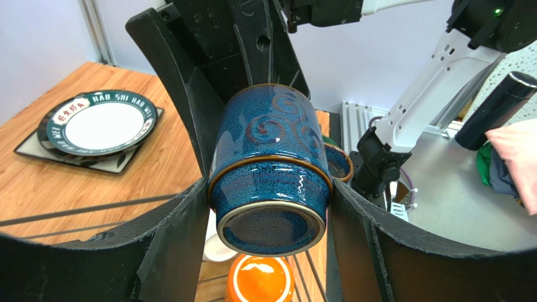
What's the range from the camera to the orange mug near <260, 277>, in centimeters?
33.4 centimeters

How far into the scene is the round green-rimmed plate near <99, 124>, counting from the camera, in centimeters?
58.2 centimeters

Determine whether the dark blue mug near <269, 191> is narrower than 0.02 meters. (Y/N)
N

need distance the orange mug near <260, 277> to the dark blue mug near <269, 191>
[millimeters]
262 millimeters

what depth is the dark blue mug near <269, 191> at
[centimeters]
11.1 centimeters

